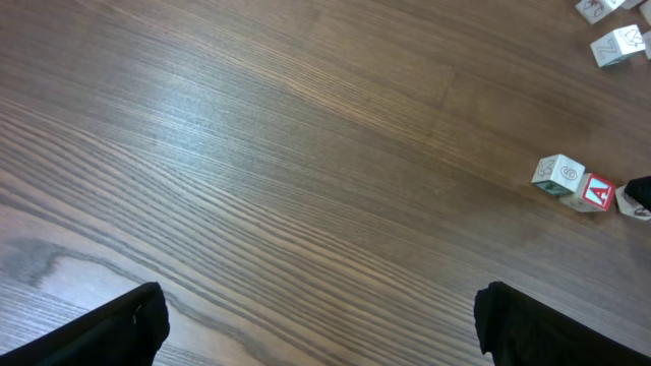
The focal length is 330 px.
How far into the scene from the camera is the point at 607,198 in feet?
1.068

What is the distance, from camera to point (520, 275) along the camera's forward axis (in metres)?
0.340

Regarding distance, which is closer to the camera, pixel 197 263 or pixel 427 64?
pixel 197 263

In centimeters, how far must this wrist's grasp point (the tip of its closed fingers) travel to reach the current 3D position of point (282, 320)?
24.4

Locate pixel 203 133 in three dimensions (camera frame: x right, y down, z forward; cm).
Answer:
(-12.4, -5.1, 33.3)

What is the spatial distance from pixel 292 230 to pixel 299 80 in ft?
0.514

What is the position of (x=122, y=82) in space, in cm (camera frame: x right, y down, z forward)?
(-20.8, -10.3, 33.3)

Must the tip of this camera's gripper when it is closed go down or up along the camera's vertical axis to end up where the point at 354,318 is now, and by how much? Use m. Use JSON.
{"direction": "down", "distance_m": 0.097}

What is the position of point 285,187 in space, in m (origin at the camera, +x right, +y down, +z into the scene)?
(-0.041, 0.003, 0.332)

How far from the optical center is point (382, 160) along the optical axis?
1.131ft

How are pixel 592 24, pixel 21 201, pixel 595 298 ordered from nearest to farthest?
pixel 21 201 < pixel 595 298 < pixel 592 24

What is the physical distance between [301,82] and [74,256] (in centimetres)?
27.8

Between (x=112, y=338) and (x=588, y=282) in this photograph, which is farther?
(x=588, y=282)

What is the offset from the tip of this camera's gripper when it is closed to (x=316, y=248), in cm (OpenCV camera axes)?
(-0.9, 3.0, 23.2)

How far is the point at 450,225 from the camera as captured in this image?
1.119 feet

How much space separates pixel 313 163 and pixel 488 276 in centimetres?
21.4

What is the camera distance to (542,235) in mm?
348

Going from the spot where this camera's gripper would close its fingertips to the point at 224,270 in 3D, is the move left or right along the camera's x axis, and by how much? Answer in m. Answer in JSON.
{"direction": "left", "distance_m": 0.097}

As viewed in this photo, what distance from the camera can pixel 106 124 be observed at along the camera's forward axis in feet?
1.071

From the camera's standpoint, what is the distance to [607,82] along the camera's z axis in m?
0.379

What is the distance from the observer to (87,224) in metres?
0.313

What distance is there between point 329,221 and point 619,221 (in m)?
0.320

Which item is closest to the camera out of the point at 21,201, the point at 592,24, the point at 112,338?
the point at 112,338

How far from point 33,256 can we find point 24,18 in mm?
241

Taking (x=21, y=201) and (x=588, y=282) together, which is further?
(x=588, y=282)

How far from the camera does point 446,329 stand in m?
0.326

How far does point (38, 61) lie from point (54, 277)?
8.47 inches
